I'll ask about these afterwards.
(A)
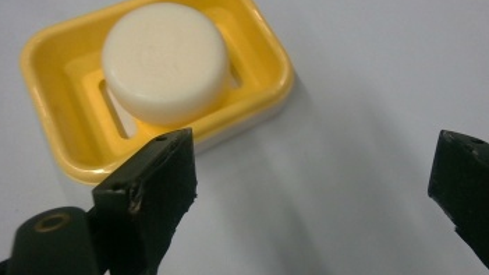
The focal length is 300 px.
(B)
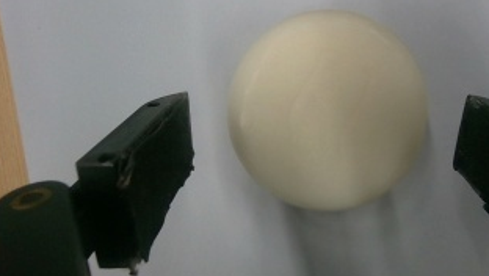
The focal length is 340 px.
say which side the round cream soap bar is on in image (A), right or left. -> left
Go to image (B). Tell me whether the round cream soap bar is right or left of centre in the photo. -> right
